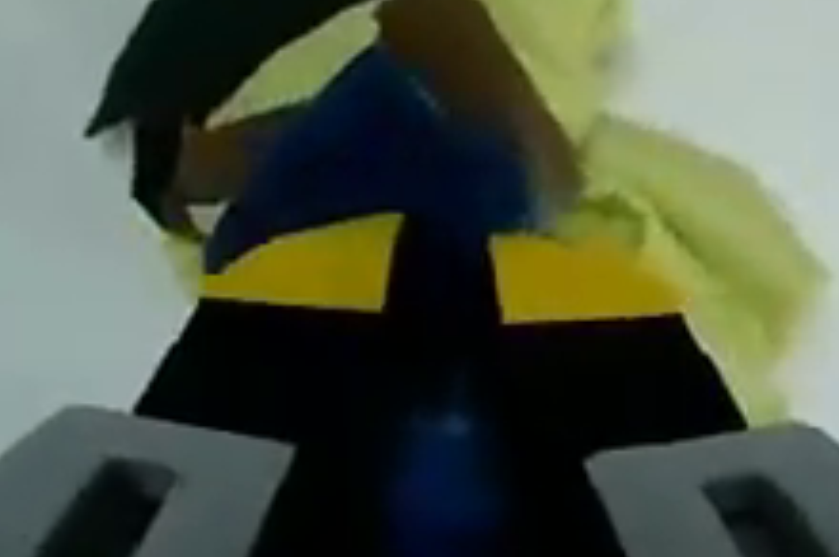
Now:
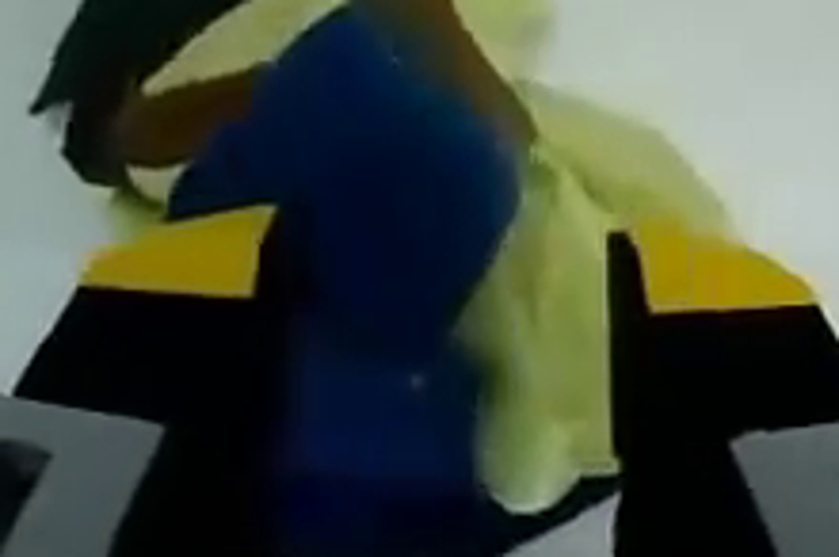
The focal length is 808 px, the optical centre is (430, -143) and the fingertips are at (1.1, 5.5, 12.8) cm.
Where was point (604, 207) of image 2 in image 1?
[690, 252]
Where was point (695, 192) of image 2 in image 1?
[784, 240]
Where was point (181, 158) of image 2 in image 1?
[224, 195]
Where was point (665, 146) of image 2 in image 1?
[756, 188]
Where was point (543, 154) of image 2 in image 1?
[624, 194]
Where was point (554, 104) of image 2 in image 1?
[635, 140]
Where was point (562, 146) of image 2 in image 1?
[646, 185]
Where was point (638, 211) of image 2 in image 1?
[725, 258]
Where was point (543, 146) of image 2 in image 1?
[622, 186]
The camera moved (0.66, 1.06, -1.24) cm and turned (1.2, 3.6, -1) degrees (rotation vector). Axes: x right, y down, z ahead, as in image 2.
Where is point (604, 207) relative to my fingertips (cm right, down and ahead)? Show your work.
Match in image 1: (690, 252)
Lens distortion: too large to triangulate
Depth by eye ≈ 20.5 cm
Right of the camera ≈ 4.8 cm
Down from the camera ≈ 9.7 cm
Offset = (right, down, depth) - fingertips = (4.8, 9.7, 20.5) - (1.1, 5.5, 12.8) = (3.7, 4.2, 7.7) cm
Between the fingers? no
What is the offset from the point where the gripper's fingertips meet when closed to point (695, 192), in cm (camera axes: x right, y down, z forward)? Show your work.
Match in image 1: (784, 240)
Lens distortion: too large to triangulate
Depth by eye ≈ 19.3 cm
Right of the camera ≈ 7.0 cm
Down from the camera ≈ 8.9 cm
Offset = (right, down, depth) - fingertips = (7.0, 8.9, 19.3) - (1.1, 5.5, 12.8) = (5.9, 3.4, 6.5) cm
Between the fingers? no
